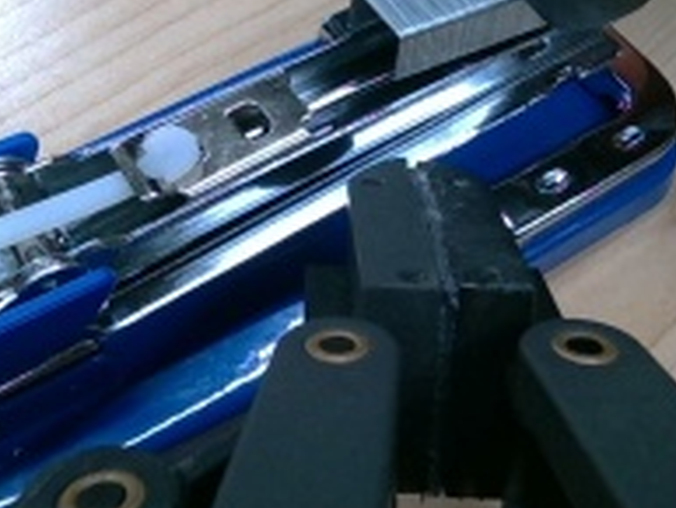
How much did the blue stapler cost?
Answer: I can't tell from a photo.
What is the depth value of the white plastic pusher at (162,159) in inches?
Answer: About 3.8 in.
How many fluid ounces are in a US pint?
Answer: 16 US fluid ounces.
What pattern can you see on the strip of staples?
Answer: It has fine parallel lines running across it.
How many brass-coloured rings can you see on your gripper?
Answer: I can see three brass-coloured rings.
